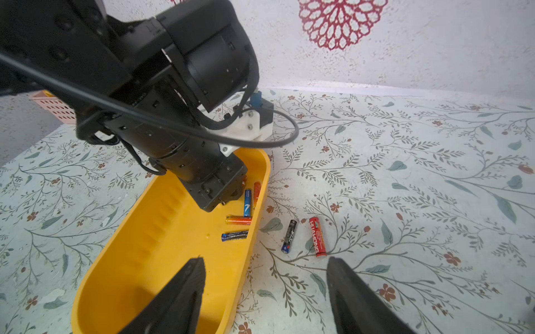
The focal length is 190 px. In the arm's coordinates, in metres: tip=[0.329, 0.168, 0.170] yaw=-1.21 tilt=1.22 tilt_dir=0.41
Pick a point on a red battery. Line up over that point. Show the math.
Red battery: pixel (318, 241)
Spot straight below the gripper: (286, 314)
Error right in the image ≈ 0.046 m
Error up in the image ≈ 0.068 m
Image right, in the arm's axes = (cos(yaw), sin(yaw)) = (cos(-1.21), sin(-1.21)) = (0.353, -0.936)
Image up, in the arm's axes = (-sin(yaw), cos(yaw)) = (0.936, 0.353)
Move = error right × image right + error up × image up = 0.046 × (0.353, -0.936) + 0.068 × (0.936, 0.353) = (0.080, -0.019) m
Target = tip + move = (0.329, 0.168) + (0.080, -0.019) = (0.409, 0.149) m
Length of the move = √(0.080² + (-0.019)²) = 0.082 m
Lined up before moving (within 0.02 m)? 0.082 ≥ 0.02, so no
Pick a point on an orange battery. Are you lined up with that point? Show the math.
Orange battery: pixel (233, 219)
Spot straight below the gripper: (286, 314)
Error right in the image ≈ -0.071 m
Error up in the image ≈ 0.104 m
Image right, in the arm's axes = (cos(yaw), sin(yaw)) = (cos(-1.21), sin(-1.21)) = (0.353, -0.936)
Image up, in the arm's axes = (-sin(yaw), cos(yaw)) = (0.936, 0.353)
Move = error right × image right + error up × image up = -0.071 × (0.353, -0.936) + 0.104 × (0.936, 0.353) = (0.072, 0.103) m
Target = tip + move = (0.329, 0.168) + (0.072, 0.103) = (0.401, 0.271) m
Length of the move = √(0.072² + 0.103²) = 0.126 m
Lined up (within 0.02 m)? 0.126 ≥ 0.02, so no
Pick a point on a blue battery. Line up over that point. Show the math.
Blue battery: pixel (248, 202)
Spot straight below the gripper: (286, 314)
Error right in the image ≈ -0.049 m
Error up in the image ≈ 0.128 m
Image right, in the arm's axes = (cos(yaw), sin(yaw)) = (cos(-1.21), sin(-1.21)) = (0.353, -0.936)
Image up, in the arm's axes = (-sin(yaw), cos(yaw)) = (0.936, 0.353)
Move = error right × image right + error up × image up = -0.049 × (0.353, -0.936) + 0.128 × (0.936, 0.353) = (0.103, 0.091) m
Target = tip + move = (0.329, 0.168) + (0.103, 0.091) = (0.432, 0.259) m
Length of the move = √(0.103² + 0.091²) = 0.137 m
Lined up before moving (within 0.02 m)? 0.137 ≥ 0.02, so no
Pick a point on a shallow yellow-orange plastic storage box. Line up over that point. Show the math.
Shallow yellow-orange plastic storage box: pixel (166, 232)
Spot straight below the gripper: (286, 314)
Error right in the image ≈ -0.175 m
Error up in the image ≈ 0.093 m
Image right, in the arm's axes = (cos(yaw), sin(yaw)) = (cos(-1.21), sin(-1.21)) = (0.353, -0.936)
Image up, in the arm's axes = (-sin(yaw), cos(yaw)) = (0.936, 0.353)
Move = error right × image right + error up × image up = -0.175 × (0.353, -0.936) + 0.093 × (0.936, 0.353) = (0.025, 0.197) m
Target = tip + move = (0.329, 0.168) + (0.025, 0.197) = (0.354, 0.365) m
Length of the move = √(0.025² + 0.197²) = 0.199 m
Lined up before moving (within 0.02 m)? 0.199 ≥ 0.02, so no
